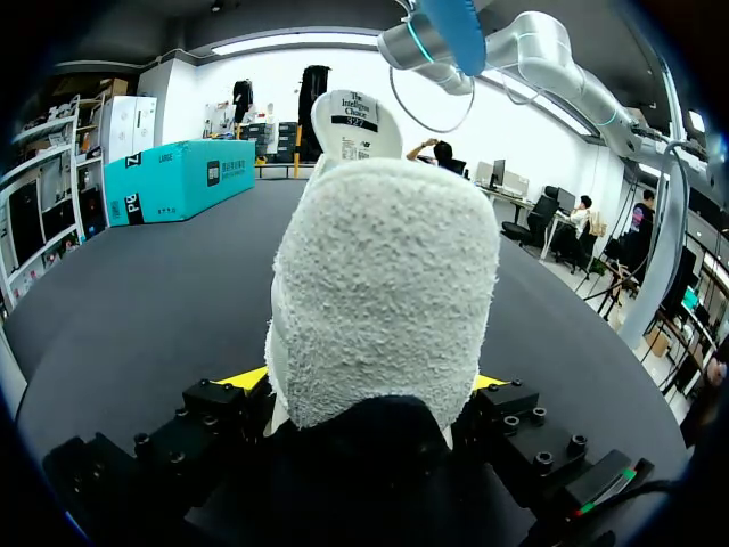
What's the z-distance of pixel x=251, y=344 from the camera? Use feet. Answer in JSON.
Answer: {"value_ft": 0.5}
Relative to the camera, is pixel x=469, y=168 nearer than pixel x=517, y=308? Answer in JSON.
Answer: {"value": false}
What's the camera's distance to pixel x=267, y=173? Use feet. Answer in JSON.
Answer: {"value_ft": 9.2}
